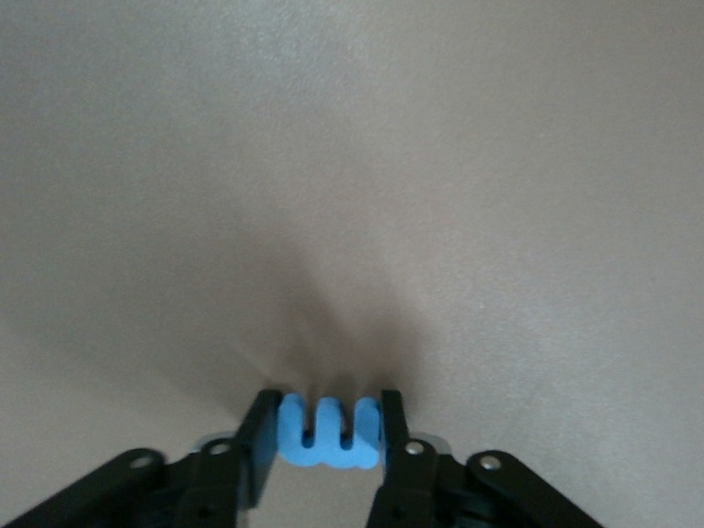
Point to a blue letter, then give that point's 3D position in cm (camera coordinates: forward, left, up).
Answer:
(329, 431), at (14.7, 0.9, -5.6)

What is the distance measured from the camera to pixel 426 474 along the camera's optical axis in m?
0.105

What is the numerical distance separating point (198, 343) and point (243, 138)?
73 millimetres

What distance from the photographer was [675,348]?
5.97 inches

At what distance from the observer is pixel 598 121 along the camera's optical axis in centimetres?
14.1

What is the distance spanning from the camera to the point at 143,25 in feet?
0.449

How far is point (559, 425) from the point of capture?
0.156 metres

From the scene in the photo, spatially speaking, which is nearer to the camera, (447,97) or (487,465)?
(487,465)

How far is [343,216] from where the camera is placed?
14.5 centimetres

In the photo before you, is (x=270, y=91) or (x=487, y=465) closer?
(x=487, y=465)

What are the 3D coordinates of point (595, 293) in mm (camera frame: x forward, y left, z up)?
(149, -84, -9)

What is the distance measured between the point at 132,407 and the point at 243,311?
2.17 inches

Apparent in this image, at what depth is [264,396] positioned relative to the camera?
0.499 feet

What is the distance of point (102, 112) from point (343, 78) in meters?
0.081

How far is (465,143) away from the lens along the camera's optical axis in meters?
0.142

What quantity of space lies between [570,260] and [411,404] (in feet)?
0.248

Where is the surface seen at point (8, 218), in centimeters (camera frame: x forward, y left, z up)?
(14.5, 11.9, 1.7)
